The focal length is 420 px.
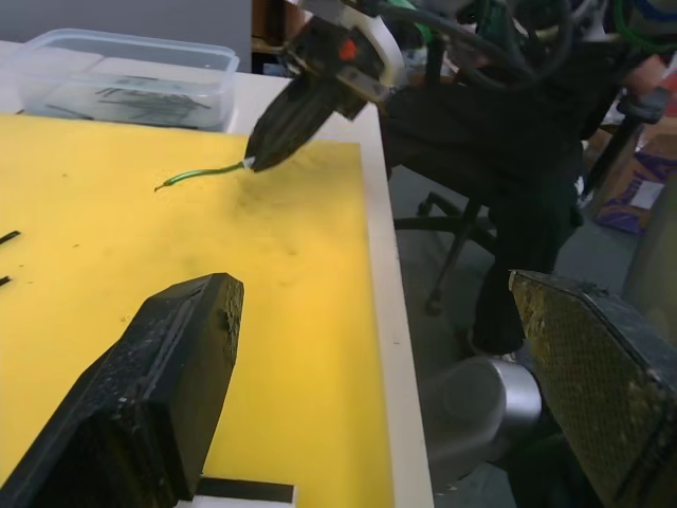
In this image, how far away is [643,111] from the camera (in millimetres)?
925

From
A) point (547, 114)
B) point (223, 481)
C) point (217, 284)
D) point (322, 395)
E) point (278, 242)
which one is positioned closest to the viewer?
point (217, 284)

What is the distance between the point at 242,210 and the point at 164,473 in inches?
10.40

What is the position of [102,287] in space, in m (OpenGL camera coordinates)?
(-0.136, -0.020, -0.240)

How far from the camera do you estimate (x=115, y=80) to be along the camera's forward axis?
430mm

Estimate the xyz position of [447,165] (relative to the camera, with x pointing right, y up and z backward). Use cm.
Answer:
(24.0, 19.2, -91.1)

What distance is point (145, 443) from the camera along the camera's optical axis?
0.189ft

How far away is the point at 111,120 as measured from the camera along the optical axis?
1.357 feet

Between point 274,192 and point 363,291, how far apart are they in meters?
0.122

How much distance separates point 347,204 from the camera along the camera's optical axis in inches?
13.36

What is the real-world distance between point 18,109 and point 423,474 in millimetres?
489

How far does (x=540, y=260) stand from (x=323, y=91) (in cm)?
80.6

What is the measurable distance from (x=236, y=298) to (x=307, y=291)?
6.52 inches

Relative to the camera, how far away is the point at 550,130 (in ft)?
2.882

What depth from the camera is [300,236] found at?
29.9 centimetres

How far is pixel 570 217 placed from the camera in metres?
0.907

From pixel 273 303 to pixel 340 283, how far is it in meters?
0.046

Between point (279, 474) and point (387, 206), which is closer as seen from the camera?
point (279, 474)

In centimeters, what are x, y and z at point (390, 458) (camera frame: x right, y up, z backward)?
(2.4, -9.4, -19.0)

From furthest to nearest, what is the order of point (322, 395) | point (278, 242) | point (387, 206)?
1. point (387, 206)
2. point (278, 242)
3. point (322, 395)

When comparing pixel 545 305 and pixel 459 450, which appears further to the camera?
pixel 459 450

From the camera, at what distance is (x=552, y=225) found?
88.4 cm

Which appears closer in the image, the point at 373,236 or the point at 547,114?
the point at 373,236
